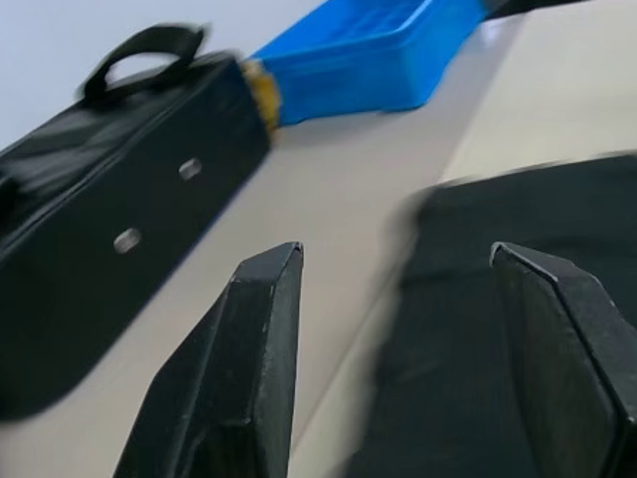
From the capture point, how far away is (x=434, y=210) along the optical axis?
1.174 feet

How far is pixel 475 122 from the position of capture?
486 millimetres

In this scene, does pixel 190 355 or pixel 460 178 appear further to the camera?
pixel 460 178

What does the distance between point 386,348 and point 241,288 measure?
20.8cm

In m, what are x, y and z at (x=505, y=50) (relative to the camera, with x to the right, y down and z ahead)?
(0.210, -0.212, 0.614)

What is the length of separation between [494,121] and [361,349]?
0.276 meters

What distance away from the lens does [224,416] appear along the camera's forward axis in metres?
0.062

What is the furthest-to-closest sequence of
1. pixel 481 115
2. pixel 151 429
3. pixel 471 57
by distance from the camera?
pixel 471 57
pixel 481 115
pixel 151 429

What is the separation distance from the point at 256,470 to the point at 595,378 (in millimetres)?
40

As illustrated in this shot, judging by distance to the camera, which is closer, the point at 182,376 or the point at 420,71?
the point at 182,376

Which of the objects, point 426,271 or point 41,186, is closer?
point 426,271

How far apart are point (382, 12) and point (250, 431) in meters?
0.781

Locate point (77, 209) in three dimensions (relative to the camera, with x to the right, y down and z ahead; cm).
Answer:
(-15.4, -1.9, 36.7)

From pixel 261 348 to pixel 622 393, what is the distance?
0.137ft

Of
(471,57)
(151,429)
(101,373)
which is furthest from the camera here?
(471,57)

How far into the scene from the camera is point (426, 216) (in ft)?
1.179

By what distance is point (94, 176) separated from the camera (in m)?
0.382

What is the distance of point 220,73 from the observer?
517mm

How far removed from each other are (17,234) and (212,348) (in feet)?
1.015

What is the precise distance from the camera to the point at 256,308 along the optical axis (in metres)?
0.074

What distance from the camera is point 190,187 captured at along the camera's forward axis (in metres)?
0.463

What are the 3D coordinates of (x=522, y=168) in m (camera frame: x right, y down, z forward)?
(0.147, -0.051, 0.394)

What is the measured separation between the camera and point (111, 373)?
369 millimetres
